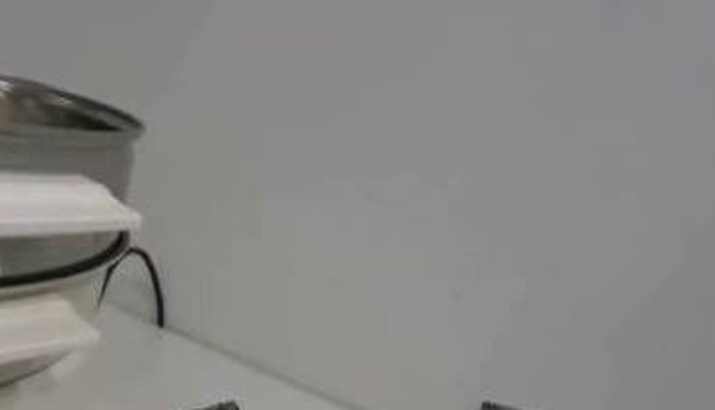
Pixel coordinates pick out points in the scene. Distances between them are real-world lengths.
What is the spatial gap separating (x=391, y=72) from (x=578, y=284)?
229 millimetres

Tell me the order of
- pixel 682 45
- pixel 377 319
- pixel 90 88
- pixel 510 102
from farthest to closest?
pixel 90 88, pixel 377 319, pixel 510 102, pixel 682 45

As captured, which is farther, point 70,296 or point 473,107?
point 473,107

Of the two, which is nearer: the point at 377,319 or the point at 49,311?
the point at 49,311

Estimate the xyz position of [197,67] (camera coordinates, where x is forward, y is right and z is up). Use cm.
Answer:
(61.8, -15.4, 13.1)

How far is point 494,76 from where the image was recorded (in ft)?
1.68

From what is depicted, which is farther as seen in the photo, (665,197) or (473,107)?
(473,107)

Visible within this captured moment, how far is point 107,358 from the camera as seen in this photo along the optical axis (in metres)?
0.55

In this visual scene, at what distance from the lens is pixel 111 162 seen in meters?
0.32

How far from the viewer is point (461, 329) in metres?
0.53

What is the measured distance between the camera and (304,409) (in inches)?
21.80

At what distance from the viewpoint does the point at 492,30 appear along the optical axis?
51.3cm

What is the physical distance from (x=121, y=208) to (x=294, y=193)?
0.980 feet

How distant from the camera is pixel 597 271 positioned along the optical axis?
1.608 feet

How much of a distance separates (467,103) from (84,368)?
0.34 meters

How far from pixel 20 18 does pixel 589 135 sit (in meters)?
0.60

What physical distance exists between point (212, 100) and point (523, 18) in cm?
28.9

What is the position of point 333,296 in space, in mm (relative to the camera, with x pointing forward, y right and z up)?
(573, -23, -83)

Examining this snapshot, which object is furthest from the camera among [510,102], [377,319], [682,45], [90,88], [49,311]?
[90,88]

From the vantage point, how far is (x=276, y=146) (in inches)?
23.19

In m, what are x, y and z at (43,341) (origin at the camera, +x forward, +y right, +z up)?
(0.268, -0.138, -0.059)

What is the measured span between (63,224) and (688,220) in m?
0.41

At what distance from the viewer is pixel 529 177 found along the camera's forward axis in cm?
50.6
